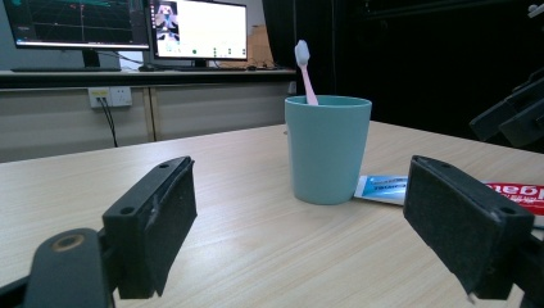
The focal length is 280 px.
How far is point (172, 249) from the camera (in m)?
0.079
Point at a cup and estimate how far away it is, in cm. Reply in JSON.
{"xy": [327, 150], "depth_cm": 25.8}
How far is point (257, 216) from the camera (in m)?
0.261
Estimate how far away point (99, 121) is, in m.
1.239
